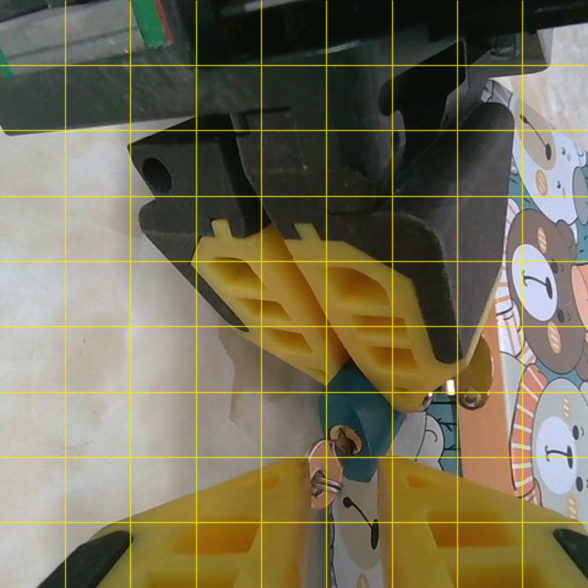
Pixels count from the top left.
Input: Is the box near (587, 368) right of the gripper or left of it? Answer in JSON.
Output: {"estimate": "right"}
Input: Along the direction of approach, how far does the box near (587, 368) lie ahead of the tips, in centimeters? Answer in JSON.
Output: {"estimate_cm": 6.4}
